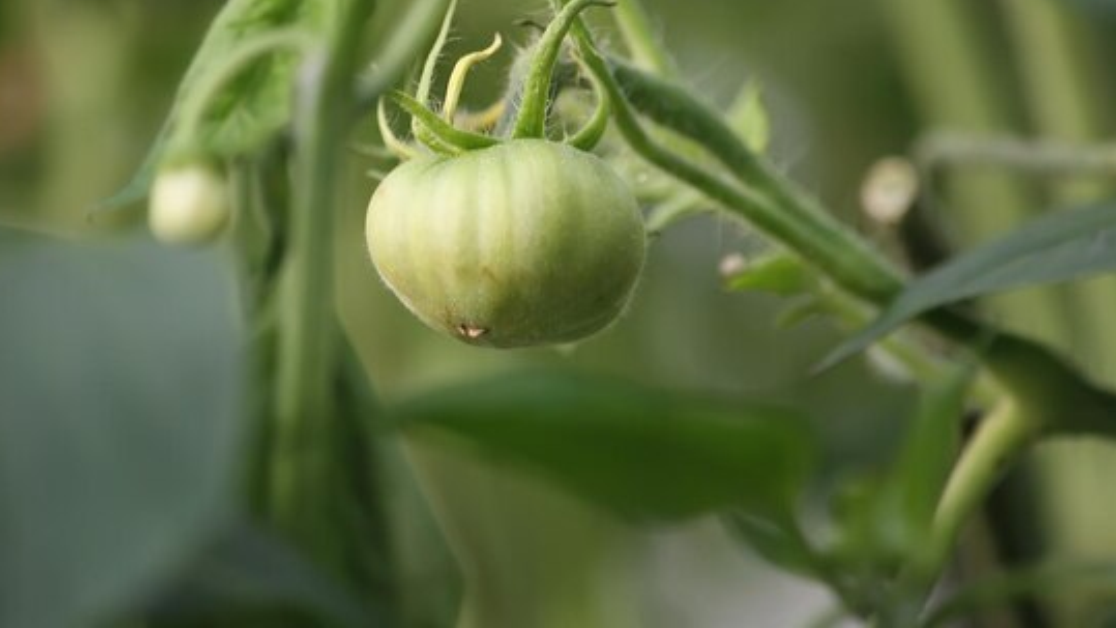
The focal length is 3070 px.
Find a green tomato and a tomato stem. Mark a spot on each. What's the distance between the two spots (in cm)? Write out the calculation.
Green tomato: pixel (508, 243), depth ~ 38.0 cm
Tomato stem: pixel (547, 67), depth ~ 37.9 cm
Offset in the image plane ~ 2.2 cm
Depth offset = 38.0 - 37.9 = 0.1 cm
Straight-line distance = sqrt(offset in the image plane**2 + depth offset**2) = sqrt(2.2**2 + 0.1**2) = 2.2 cm
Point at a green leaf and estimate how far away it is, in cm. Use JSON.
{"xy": [626, 442], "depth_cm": 35.5}
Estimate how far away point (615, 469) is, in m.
0.358
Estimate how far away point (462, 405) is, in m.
0.341
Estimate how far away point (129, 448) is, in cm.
28.3
